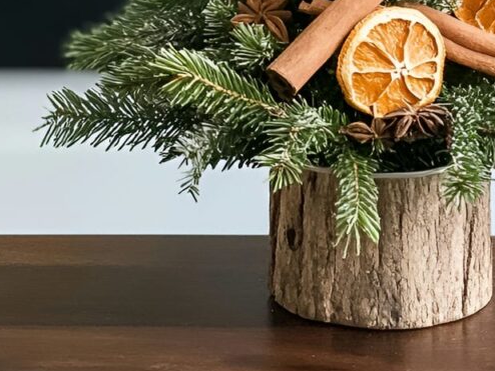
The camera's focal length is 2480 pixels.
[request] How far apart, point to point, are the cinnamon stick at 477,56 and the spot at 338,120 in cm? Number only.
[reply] 6.9
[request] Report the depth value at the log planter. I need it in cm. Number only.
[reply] 112.1
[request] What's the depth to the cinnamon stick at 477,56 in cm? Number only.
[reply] 111.5
